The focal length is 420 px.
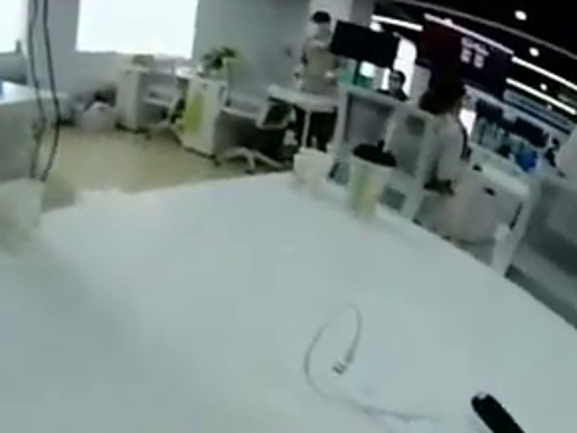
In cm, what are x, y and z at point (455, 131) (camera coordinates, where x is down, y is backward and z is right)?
(-40.3, -172.3, 73.6)

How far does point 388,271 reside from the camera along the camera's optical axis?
671 mm

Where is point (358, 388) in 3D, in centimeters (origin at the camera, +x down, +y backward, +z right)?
(16.6, -39.2, 7.6)

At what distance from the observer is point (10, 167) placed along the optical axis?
6.051ft

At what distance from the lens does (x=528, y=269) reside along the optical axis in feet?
4.397

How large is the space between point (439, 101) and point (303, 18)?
5.232 meters

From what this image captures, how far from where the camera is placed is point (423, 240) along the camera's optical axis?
34.21 inches

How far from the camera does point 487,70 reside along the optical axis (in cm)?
238.7

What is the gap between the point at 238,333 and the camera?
423 millimetres

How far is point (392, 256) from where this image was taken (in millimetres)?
738

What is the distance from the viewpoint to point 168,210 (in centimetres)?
68.2

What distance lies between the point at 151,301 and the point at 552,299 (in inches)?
55.97

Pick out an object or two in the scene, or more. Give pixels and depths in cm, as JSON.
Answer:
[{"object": "power strip", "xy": [508, 432], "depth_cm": 36.8}, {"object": "white table", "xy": [48, 372], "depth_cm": 30.1}]

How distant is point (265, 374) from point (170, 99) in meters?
4.274

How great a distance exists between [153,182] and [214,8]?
3443 millimetres

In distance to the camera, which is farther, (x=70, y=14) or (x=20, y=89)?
(x=70, y=14)

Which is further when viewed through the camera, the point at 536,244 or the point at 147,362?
the point at 536,244
